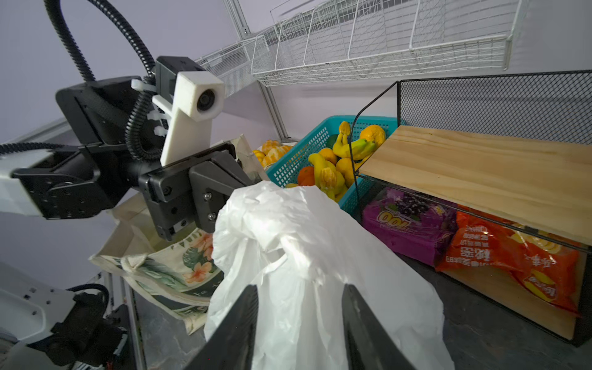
Query: Tell me whether the jaws would still fall short of the purple snack bag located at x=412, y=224 once pushed 100 mm along their axis. Format: JSON
Result: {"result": true}
Query: do i go right to grab the purple snack bag? Format: JSON
Result: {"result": true}
